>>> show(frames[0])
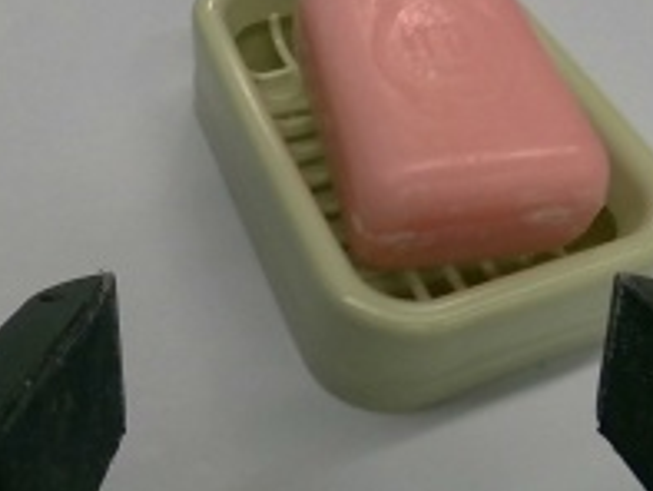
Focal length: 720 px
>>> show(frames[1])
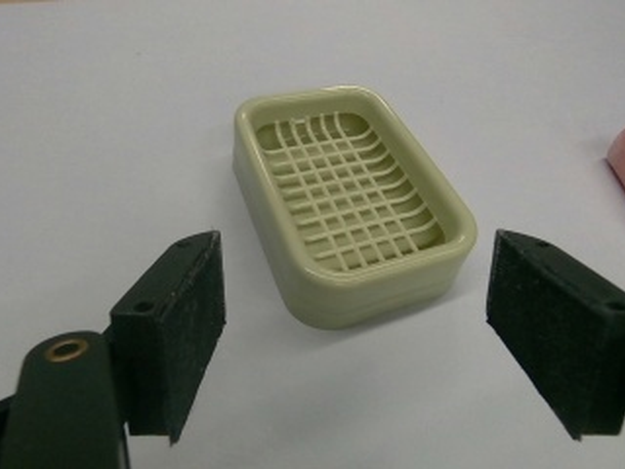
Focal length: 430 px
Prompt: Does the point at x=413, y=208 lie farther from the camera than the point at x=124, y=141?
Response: no

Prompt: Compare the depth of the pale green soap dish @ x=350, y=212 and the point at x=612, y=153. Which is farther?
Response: point at x=612, y=153

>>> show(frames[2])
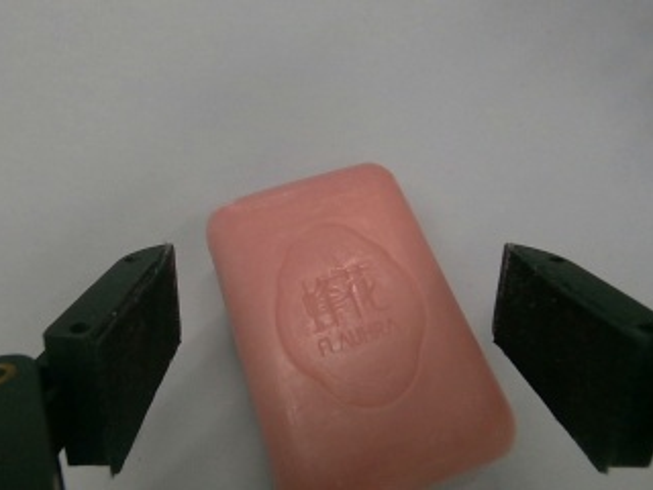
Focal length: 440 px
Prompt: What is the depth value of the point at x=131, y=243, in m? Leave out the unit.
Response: 0.134

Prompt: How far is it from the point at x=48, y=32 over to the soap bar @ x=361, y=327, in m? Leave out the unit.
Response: 0.177

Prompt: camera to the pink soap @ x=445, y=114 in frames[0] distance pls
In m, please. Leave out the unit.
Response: 0.149

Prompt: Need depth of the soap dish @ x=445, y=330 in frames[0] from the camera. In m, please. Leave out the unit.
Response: 0.140

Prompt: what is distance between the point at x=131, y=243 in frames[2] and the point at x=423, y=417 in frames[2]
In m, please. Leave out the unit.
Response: 0.098

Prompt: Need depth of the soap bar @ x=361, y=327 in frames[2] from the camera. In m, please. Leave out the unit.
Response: 0.099

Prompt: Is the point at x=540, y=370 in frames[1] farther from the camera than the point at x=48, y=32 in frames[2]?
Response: no

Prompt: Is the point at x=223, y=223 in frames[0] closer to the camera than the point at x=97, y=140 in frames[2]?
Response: no

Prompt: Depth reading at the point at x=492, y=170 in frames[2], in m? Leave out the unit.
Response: 0.152

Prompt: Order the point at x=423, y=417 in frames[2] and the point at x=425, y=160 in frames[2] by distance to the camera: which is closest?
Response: point at x=423, y=417 in frames[2]

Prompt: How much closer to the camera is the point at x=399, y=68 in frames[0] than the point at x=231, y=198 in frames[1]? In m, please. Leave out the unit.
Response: 0.066

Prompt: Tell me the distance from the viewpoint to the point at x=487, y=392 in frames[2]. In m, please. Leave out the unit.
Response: 0.096

